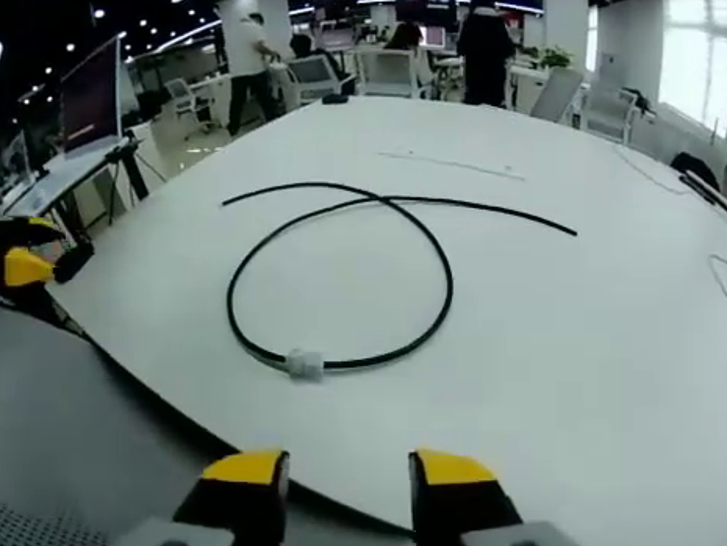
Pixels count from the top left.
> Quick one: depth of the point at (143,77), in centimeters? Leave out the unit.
369.9
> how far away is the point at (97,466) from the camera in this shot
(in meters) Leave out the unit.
0.181
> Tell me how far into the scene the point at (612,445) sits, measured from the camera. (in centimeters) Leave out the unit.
18.6
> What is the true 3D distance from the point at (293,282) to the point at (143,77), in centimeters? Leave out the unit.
575.6
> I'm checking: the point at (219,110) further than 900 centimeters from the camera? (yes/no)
no
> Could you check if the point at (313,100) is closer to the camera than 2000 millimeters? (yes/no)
no
